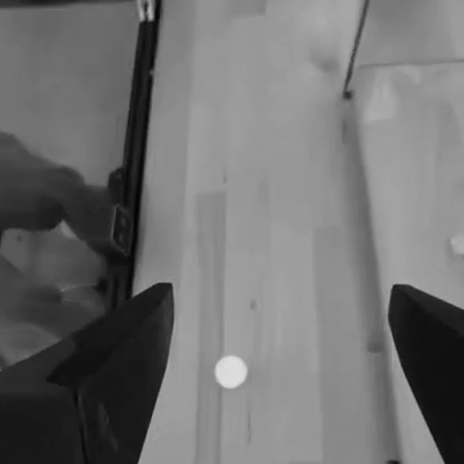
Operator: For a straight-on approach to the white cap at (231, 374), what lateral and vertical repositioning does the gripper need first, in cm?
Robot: 2.6 cm left, 20.1 cm down
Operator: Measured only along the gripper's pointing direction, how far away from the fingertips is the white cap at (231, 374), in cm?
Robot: 22.1 cm
